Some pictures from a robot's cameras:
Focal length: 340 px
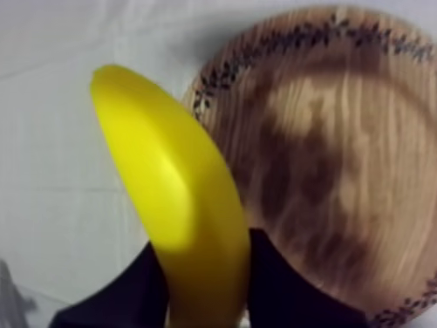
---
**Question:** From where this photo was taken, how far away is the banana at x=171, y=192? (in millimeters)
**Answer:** 89

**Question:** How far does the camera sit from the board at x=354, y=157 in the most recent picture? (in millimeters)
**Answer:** 273

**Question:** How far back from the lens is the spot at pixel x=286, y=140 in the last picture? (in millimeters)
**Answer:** 290

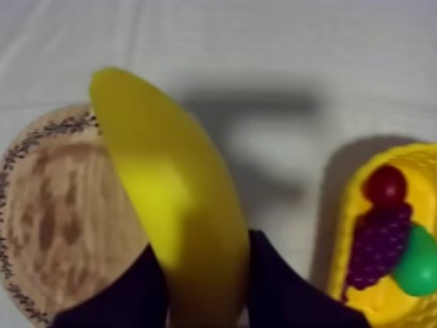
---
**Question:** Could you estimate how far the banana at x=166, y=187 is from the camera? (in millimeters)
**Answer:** 87

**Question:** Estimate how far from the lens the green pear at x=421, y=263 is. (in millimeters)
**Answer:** 300

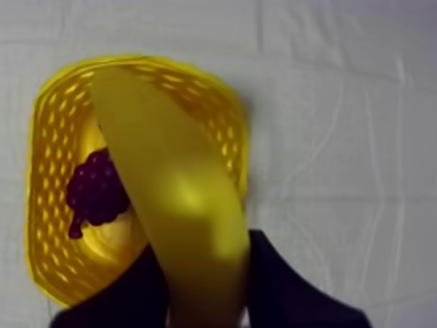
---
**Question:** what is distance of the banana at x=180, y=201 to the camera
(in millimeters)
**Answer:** 88

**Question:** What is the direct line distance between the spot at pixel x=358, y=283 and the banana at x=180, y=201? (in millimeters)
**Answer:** 421

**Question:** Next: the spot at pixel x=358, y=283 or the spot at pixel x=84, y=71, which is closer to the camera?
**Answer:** spot at pixel x=84, y=71

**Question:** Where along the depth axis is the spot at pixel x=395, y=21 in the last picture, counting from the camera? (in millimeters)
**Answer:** 444

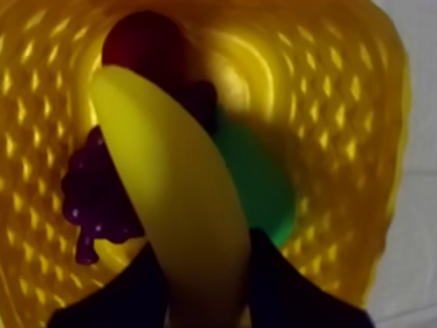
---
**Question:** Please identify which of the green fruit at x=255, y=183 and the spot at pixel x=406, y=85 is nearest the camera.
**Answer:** spot at pixel x=406, y=85

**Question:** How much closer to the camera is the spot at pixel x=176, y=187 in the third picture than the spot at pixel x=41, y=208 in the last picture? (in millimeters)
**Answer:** 79

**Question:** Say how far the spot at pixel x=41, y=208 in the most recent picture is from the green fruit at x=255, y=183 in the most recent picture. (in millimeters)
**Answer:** 119

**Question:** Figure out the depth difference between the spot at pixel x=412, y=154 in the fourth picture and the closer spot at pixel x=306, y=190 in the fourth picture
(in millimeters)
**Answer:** 41

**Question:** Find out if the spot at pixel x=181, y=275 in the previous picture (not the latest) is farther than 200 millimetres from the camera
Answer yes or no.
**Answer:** No

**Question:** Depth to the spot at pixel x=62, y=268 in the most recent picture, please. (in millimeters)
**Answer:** 187

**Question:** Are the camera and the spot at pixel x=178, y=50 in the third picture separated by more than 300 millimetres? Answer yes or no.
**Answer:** Yes

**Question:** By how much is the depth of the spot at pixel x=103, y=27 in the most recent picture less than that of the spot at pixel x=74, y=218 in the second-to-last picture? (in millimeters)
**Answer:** 128

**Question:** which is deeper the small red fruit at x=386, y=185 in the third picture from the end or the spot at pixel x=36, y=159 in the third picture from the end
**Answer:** spot at pixel x=36, y=159 in the third picture from the end

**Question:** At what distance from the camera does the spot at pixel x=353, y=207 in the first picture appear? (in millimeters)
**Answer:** 279

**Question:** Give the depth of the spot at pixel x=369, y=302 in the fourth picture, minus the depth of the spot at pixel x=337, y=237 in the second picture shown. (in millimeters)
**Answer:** -63

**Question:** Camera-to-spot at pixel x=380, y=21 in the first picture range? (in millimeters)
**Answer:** 237

